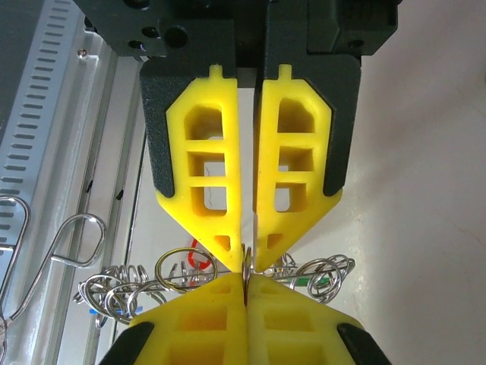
I need to move sideways to line up with the red tag near (199, 261), and the move is 0.041 meters to the left.
Along where the gripper points, the separation between its tips and the red tag near (199, 261) is 0.142 meters.
